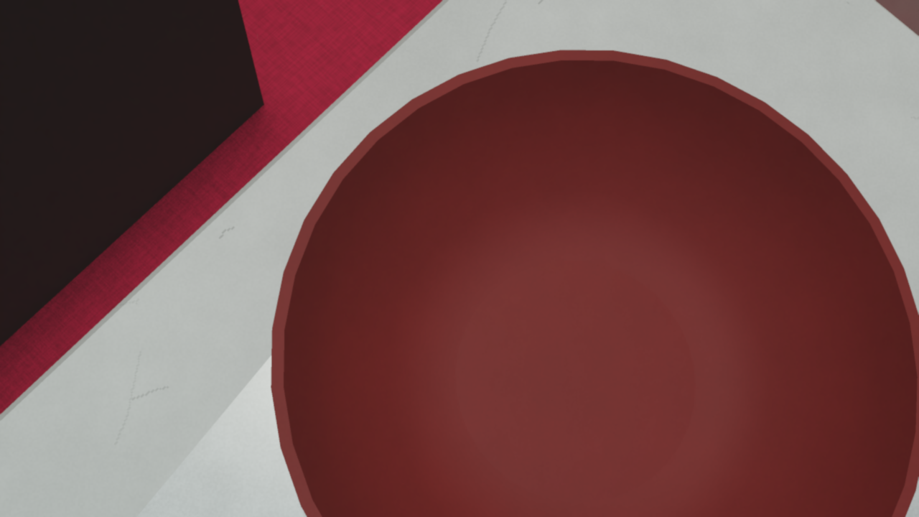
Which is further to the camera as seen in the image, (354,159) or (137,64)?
(137,64)

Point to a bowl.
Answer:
(594, 309)

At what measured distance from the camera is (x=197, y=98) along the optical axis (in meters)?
0.977

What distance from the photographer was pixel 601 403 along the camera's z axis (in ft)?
0.967

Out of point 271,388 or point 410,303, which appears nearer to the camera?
point 271,388

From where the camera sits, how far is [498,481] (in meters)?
0.287

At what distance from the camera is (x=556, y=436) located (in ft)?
0.956

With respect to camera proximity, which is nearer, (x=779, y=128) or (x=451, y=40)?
(x=779, y=128)

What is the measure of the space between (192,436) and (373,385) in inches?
2.09

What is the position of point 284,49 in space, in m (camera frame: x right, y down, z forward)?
(-0.189, -0.226, 1.134)

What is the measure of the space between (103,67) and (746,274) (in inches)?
25.07

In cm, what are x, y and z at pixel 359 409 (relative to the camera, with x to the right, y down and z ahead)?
(-2.6, 4.0, 27.5)

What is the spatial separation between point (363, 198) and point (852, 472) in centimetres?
14.4

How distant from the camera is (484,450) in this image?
0.947 feet

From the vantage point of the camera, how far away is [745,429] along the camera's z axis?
0.292 meters

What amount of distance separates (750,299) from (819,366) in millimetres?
27

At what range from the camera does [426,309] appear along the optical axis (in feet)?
0.969

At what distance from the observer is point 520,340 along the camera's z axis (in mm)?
298
